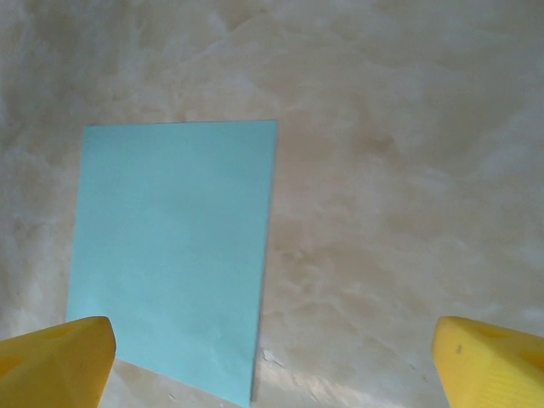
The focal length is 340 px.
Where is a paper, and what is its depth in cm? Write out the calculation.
Position in the image: (174, 195)
Opposite edges: (157, 373), (181, 123)
Size in pixels = √((181 - 157)² + (373 - 123)²) = 251 px
Actual size ≈ 19.6 cm
Distance = focal length · actual size / size in pixels = 340 · 19.6 / 251 = 26.5 cm
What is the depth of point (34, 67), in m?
0.343
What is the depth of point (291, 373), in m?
0.214
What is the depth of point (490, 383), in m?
0.072
